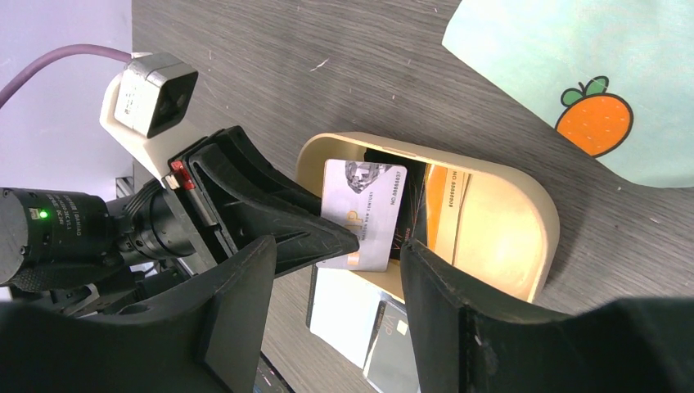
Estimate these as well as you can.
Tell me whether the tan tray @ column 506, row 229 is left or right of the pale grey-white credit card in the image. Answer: right
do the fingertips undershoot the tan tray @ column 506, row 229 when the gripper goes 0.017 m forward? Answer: yes
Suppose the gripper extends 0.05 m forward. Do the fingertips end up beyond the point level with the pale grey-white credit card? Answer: no
